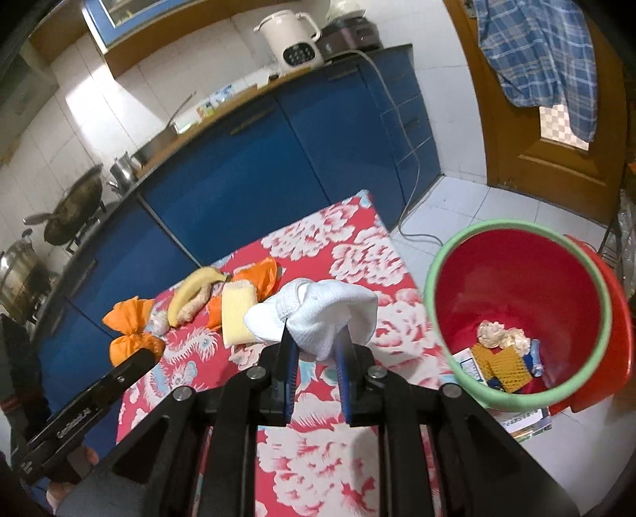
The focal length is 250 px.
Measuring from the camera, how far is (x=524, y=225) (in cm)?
24.4

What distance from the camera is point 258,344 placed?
11.55 inches

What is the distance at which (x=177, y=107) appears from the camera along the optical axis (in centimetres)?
79.6

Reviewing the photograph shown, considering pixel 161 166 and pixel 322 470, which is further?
pixel 161 166

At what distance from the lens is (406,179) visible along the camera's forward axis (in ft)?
3.434

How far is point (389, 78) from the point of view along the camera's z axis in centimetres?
77.9

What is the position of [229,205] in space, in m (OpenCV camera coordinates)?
(-0.245, -0.163, 0.648)

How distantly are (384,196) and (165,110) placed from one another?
3.492ft

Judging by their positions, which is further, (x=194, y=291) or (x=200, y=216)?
(x=200, y=216)

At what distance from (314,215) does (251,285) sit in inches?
7.54

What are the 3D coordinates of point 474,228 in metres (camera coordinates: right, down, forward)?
(0.212, -0.047, 0.275)

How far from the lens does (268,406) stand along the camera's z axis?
68mm

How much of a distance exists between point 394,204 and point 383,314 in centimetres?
92.4

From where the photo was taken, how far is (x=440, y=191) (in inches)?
45.50

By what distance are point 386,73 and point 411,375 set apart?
107.3 centimetres

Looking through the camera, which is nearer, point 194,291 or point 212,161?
point 194,291

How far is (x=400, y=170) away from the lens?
1004 millimetres
